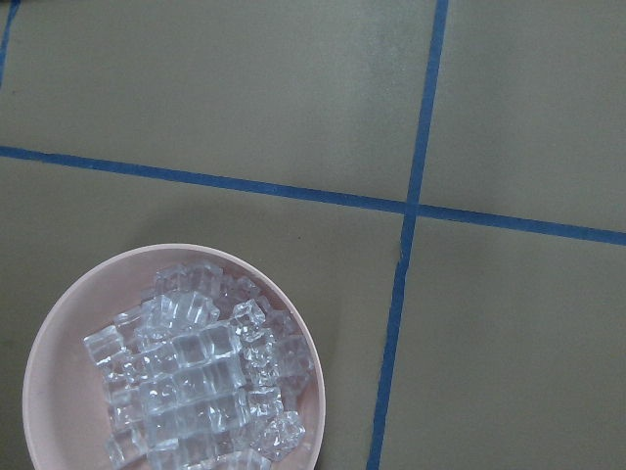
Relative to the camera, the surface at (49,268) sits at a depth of 41.0 cm.
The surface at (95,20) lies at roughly 42.8 cm from the camera.
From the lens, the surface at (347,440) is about 36.9 cm away.
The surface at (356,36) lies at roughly 39.8 cm from the camera.
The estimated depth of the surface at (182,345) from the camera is 32.8 cm.
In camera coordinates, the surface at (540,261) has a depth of 36.6 cm.
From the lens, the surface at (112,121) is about 41.6 cm away.
